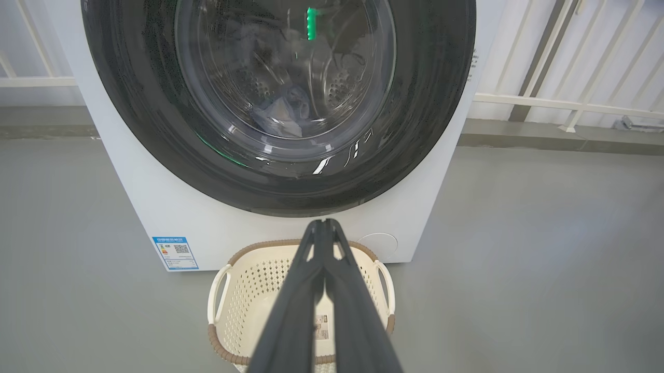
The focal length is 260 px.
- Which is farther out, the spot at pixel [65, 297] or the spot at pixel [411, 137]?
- The spot at pixel [65, 297].
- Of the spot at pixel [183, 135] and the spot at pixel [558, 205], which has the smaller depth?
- The spot at pixel [183, 135].
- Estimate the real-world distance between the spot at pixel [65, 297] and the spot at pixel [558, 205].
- 141.8 cm.
